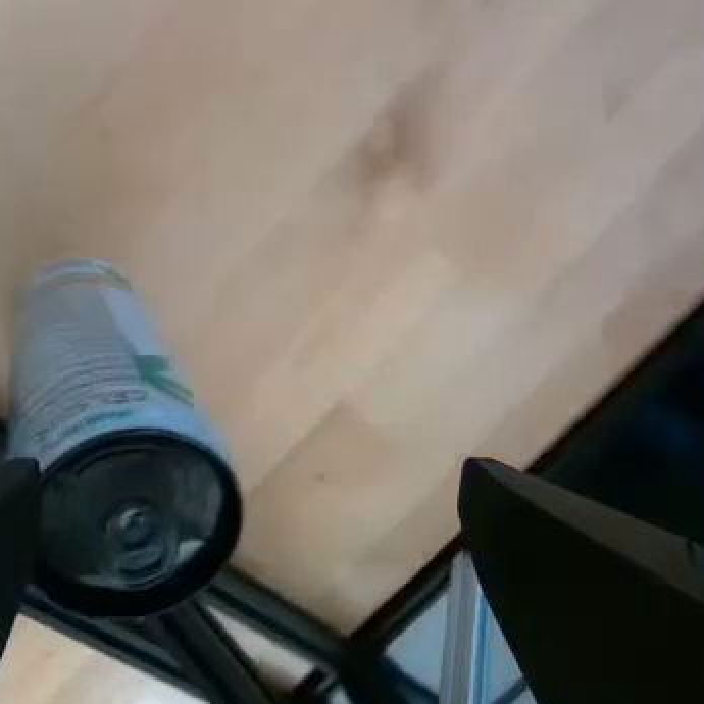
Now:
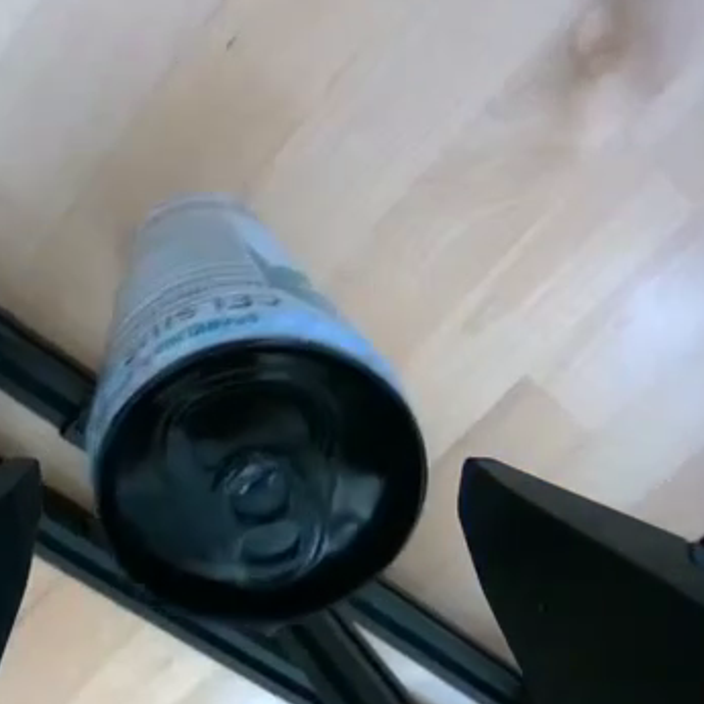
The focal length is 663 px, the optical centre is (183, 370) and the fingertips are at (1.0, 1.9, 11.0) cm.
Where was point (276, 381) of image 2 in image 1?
[145, 456]
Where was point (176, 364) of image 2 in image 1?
[78, 446]
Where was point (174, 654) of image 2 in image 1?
[56, 645]
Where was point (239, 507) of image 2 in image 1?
[119, 538]
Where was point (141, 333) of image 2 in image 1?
[48, 413]
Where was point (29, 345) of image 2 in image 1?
out of view
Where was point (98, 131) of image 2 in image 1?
out of view
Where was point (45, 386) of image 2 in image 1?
out of view
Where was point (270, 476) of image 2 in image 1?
[140, 517]
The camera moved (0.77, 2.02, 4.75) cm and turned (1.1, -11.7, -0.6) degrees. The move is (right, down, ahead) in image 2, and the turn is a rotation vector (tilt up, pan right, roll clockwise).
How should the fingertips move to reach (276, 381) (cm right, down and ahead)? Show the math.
Match in image 1: (145, 456)
Lens distortion: small
Corrected for the turn = (145, 456) rotated by (-1.1, 11.7, 0.6) degrees = (280, 470)
Parallax in y = 470 - 381 = 89 px
Pixels from centre = 470 - 370 = 100 px
Depth = (focal length × move down - pixels from centre × move ahead) / parallax = (663 × 2.02 - 100 × 4.75) / 89 = (1339.26 - 475) / 89 = 864.26 / 89 = 9.7 cm
Right of the camera = (x - centre x) × depth / focal length = (276 - 183) × 9.7 / 663 = 1.4 cm
Down from the camera = (y - centre y) × depth / focal length = (381 - 370) × 9.7 / 663 = 0.2 cm
Offset = (right, down, depth) - fingertips = (1.4, 0.2, 9.7) - (1.0, 1.9, 11.0) = (0.4, -1.7, -1.3) cm
Between the fingers? no
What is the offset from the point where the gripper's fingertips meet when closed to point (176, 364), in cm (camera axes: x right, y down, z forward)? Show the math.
Match in image 1: (78, 446)
Lens distortion: small
Corrected for the turn = (78, 446) rotated by (-1.1, 11.7, 0.6) degrees = (213, 458)
Parallax in y = 458 - 364 = 94 px
Pixels from centre = 458 - 370 = 88 px
Depth = (focal length × move down - pixels from centre × move ahead) / parallax = (663 × 2.02 - 88 × 4.75) / 94 = (1339.26 - 418) / 94 = 921.26 / 94 = 9.8 cm
Right of the camera = (x - centre x) × depth / focal length = (176 - 183) × 9.8 / 663 = -0.1 cm
Down from the camera = (y - centre y) × depth / focal length = (364 - 370) × 9.8 / 663 = -0.1 cm
Offset = (right, down, depth) - fingertips = (-0.1, -0.1, 9.8) - (1.0, 1.9, 11.0) = (-1.1, -2.0, -1.2) cm
Between the fingers? no
